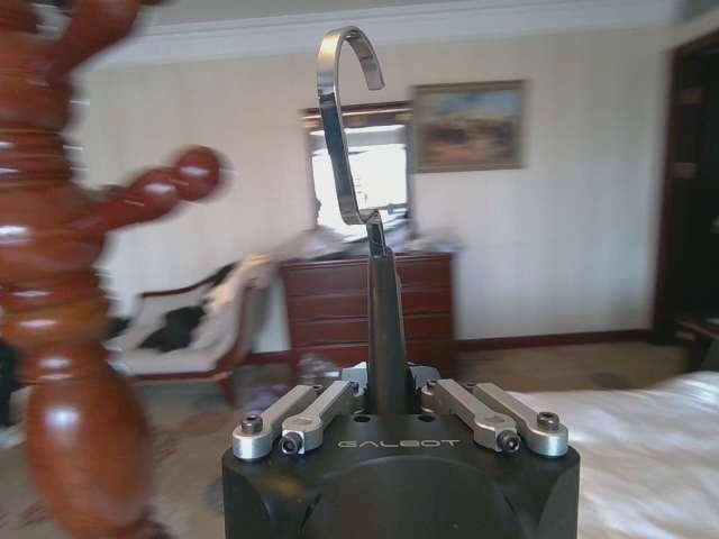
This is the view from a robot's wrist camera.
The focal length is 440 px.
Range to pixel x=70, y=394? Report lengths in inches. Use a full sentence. In this image, the depth of pixel x=70, y=394 is roughly 11.8 inches.
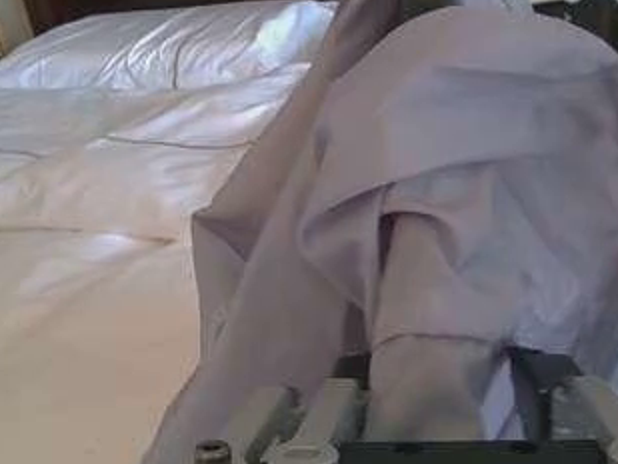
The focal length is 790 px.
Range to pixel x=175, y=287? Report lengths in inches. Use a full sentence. In this image, the depth of pixel x=175, y=287 is roughly 35.3 inches.
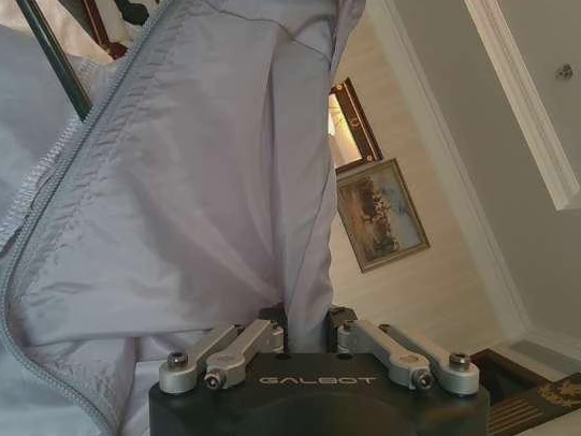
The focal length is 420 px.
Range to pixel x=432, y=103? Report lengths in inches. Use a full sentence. In this image, the depth of pixel x=432, y=103 is roughly 143.2 inches.
